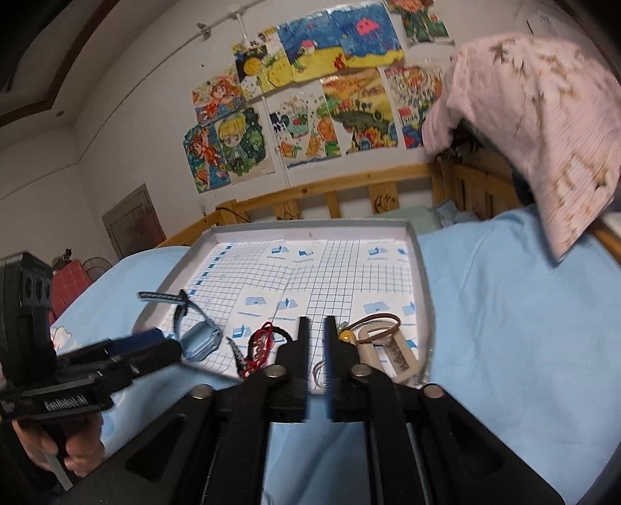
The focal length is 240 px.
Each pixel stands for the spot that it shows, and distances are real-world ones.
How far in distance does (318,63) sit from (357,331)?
1044 millimetres

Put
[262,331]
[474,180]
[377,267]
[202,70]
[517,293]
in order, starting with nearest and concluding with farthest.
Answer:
[517,293] → [262,331] → [377,267] → [474,180] → [202,70]

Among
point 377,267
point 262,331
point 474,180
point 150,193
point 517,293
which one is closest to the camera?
point 517,293

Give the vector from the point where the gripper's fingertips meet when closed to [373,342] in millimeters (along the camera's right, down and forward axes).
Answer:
(50, 30, 59)

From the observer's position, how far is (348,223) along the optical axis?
1.145ft

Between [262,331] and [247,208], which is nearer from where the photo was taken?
[262,331]

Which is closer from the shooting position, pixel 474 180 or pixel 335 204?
pixel 474 180

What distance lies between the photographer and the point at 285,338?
0.237 m

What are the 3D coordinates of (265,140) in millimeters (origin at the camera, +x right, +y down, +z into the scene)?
(-214, -556, 976)

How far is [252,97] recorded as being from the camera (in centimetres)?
88.0

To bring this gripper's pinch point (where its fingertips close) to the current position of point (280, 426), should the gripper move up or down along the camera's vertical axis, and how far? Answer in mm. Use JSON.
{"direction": "down", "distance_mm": 101}

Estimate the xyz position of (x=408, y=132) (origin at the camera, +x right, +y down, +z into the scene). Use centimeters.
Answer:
(39.1, -53.1, 82.1)

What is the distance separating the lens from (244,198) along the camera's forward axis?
114.7 cm

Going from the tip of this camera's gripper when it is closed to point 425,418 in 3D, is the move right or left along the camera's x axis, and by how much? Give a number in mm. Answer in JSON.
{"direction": "right", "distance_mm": 31}

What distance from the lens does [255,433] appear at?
4.6 centimetres

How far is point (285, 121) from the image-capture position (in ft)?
3.000

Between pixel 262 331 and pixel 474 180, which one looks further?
pixel 474 180

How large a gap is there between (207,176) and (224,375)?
46.95 inches

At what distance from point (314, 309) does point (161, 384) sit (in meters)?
0.209

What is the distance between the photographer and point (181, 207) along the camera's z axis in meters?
1.273

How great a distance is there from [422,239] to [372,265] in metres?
0.091

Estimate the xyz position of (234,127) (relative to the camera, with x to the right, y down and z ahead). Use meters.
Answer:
(-0.376, -0.645, 0.973)

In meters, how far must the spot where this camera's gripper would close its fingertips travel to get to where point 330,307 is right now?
0.132

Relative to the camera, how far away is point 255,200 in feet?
3.572

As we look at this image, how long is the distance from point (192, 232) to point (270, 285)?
0.780 meters

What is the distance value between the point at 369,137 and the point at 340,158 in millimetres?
154

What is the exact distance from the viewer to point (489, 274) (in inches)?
7.85
